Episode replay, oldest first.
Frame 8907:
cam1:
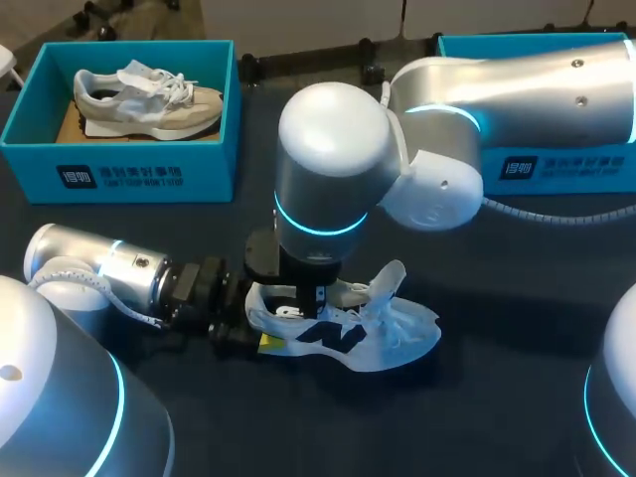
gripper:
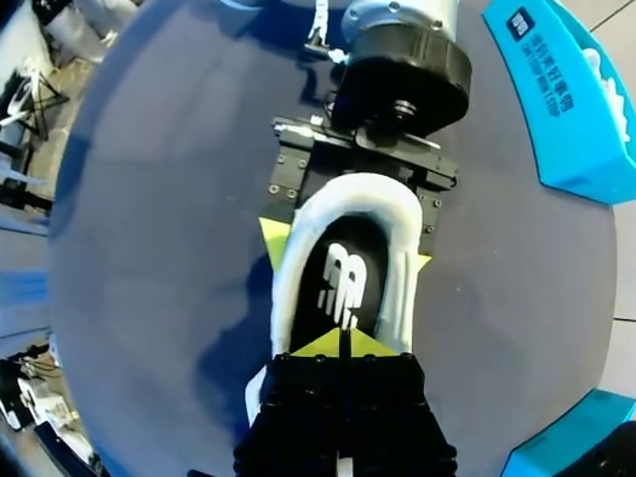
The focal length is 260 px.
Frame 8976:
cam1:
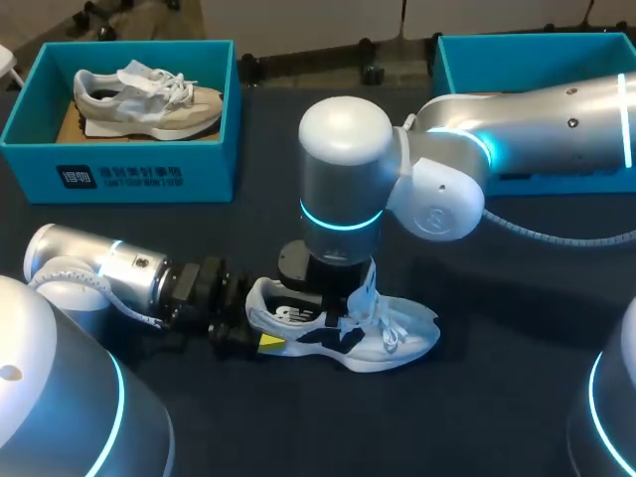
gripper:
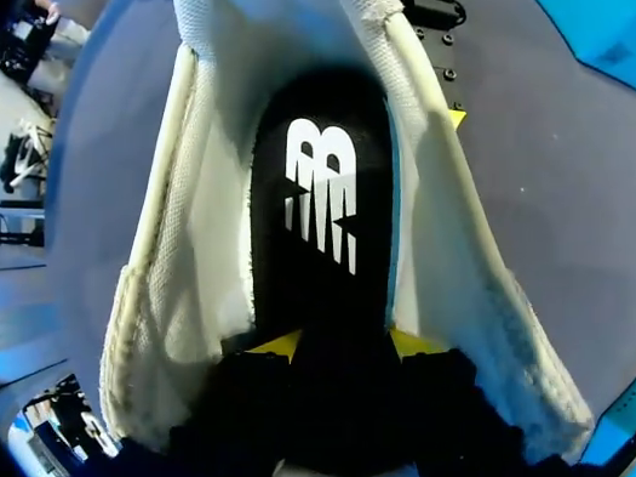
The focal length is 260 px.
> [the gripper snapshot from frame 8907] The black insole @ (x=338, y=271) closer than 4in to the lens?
No.
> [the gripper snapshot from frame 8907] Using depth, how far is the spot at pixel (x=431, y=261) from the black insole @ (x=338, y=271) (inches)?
4.0in.
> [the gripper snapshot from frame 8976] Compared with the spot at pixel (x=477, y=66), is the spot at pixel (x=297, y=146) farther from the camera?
No.
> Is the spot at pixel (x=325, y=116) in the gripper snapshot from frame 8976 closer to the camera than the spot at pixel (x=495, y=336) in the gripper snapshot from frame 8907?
Yes.
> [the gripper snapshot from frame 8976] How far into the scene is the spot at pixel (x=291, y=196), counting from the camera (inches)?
3.9in.
